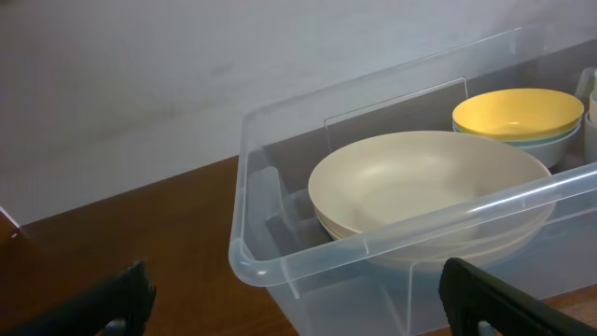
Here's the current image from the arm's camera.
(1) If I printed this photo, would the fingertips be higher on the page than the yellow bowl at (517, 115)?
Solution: No.
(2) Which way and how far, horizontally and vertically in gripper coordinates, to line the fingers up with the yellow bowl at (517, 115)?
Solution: Move 275 mm to the right and 34 mm down.
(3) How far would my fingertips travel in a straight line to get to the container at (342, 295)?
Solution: About 102 mm straight-line.
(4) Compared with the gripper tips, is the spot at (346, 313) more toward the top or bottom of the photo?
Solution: The spot at (346, 313) is nearer the bottom of the photo than the gripper tips.
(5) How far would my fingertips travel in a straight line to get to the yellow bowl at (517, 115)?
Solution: About 408 mm straight-line.
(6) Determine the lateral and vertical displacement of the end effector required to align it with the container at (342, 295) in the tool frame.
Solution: The in-plane displacement from the gripper axis to the container at (342, 295) amounts to 27 mm to the right and 78 mm down.
